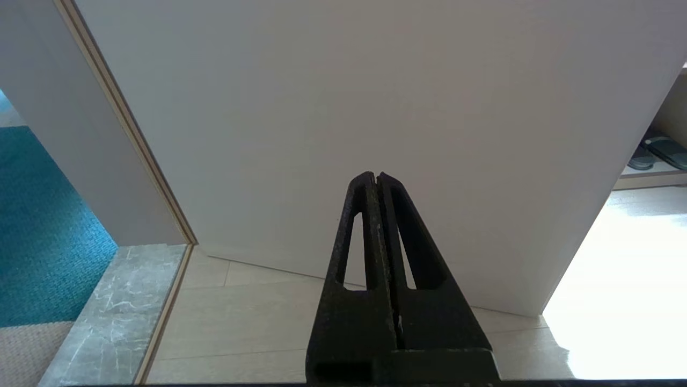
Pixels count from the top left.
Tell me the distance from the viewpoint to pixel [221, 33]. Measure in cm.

57.5 centimeters

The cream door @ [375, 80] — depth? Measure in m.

0.560 meters

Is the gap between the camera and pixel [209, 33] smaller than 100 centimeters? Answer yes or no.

Yes

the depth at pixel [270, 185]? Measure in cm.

77.9 centimeters

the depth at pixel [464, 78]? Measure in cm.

52.4 centimeters

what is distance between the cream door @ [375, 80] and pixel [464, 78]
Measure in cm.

13.6 centimeters

